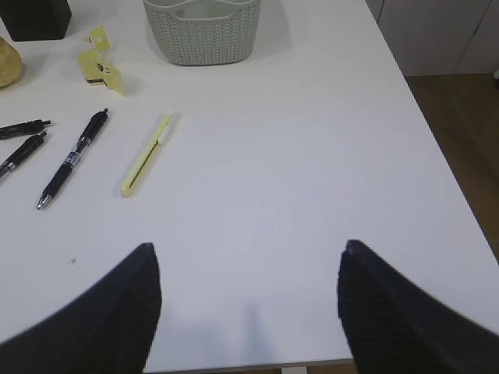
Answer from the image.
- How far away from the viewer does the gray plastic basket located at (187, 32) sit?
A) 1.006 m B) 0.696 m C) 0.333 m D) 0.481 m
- D
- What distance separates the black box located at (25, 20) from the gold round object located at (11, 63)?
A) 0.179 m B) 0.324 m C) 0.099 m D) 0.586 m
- C
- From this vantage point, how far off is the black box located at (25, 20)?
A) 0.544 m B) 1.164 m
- A
